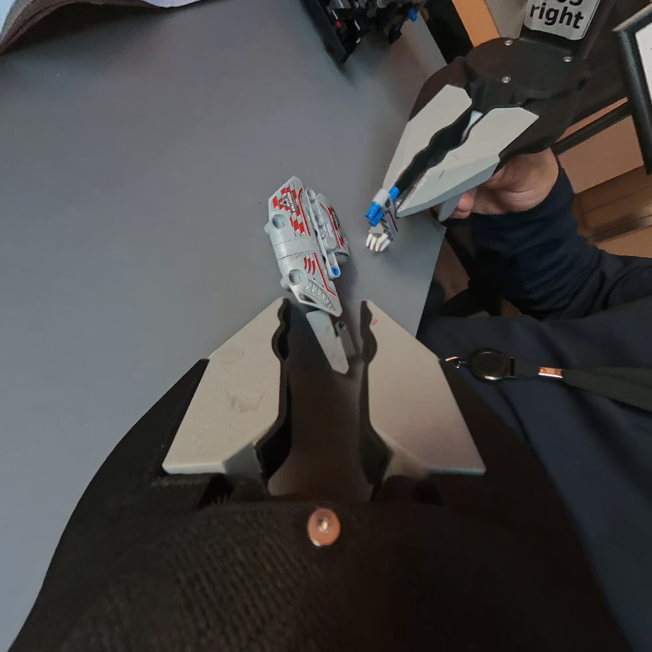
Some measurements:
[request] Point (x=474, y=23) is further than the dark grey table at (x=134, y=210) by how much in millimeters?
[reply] 290 millimeters
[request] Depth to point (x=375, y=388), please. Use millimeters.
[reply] 83 millimeters
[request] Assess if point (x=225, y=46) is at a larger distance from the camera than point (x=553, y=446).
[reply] Nope
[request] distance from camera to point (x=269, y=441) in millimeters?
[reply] 69 millimeters
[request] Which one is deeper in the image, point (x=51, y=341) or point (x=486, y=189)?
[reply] Point (x=486, y=189)
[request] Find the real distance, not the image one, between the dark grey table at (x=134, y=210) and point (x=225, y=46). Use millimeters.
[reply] 130 millimeters
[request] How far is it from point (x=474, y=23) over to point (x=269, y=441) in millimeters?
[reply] 613 millimeters
